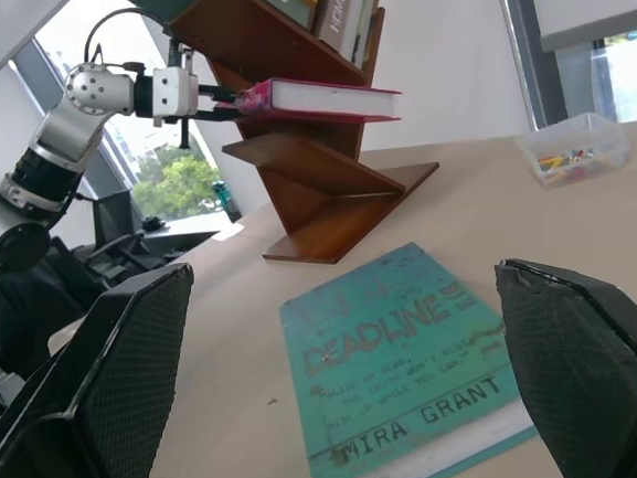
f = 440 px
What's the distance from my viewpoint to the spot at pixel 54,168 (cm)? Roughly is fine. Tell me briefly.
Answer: Estimated at 47 centimetres.
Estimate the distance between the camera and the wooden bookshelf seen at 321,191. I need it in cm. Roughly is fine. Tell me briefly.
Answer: It's roughly 76 centimetres from the lens.
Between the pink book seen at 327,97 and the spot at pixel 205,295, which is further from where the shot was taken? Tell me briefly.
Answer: I think the spot at pixel 205,295.
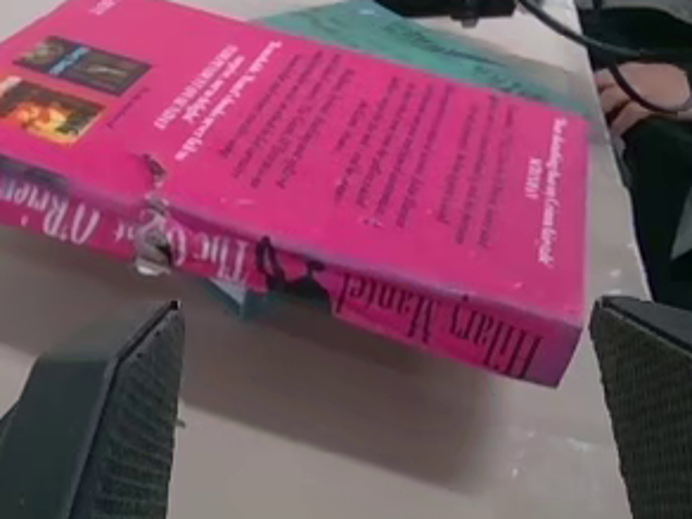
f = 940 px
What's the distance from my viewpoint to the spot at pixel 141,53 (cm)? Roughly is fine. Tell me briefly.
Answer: Estimated at 36 centimetres.
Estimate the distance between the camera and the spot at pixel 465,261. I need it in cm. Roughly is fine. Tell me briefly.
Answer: It's roughly 29 centimetres from the lens.
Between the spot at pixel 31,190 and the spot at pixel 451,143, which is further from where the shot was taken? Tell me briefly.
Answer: I think the spot at pixel 451,143.
